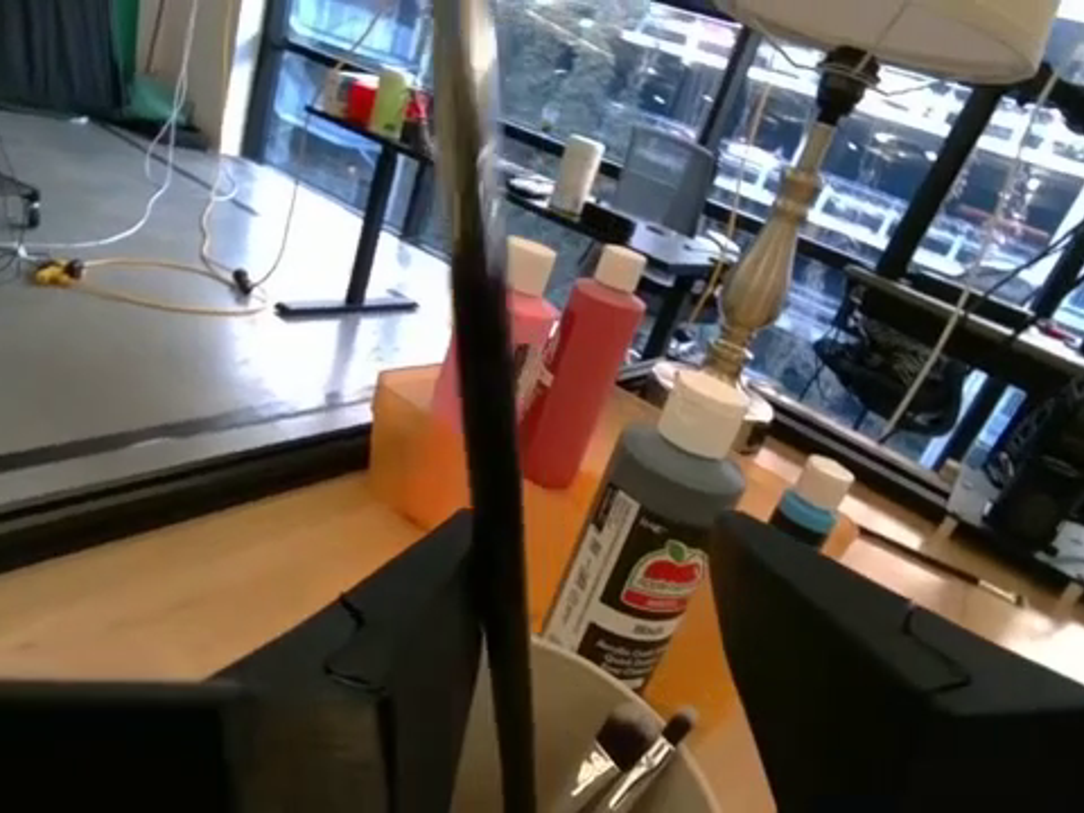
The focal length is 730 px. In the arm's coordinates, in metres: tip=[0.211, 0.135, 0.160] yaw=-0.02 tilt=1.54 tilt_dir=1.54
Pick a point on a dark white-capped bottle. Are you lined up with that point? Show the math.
Dark white-capped bottle: pixel (656, 554)
Where the gripper would land if lowered straight down: below the image
Error right in the image: about 0.061 m
Error up in the image: about 0.130 m
Image right, in the arm's axes = (cos(yaw), sin(yaw)) = (cos(-0.02), sin(-0.02)) = (1.000, -0.020)
Image up, in the arm's axes = (-sin(yaw), cos(yaw)) = (0.020, 1.000)
Move = error right * image right + error up * image up = 0.061 * (1.000, -0.020) + 0.130 * (0.020, 1.000) = (0.064, 0.129) m
Goal = tip + move = (0.211, 0.135) + (0.064, 0.129) = (0.275, 0.264) m
Distance to move = sqrt(0.064^2 + 0.129^2) = 0.144 m
Lined up (within 0.02 m)? 0.144 >= 0.02, so no
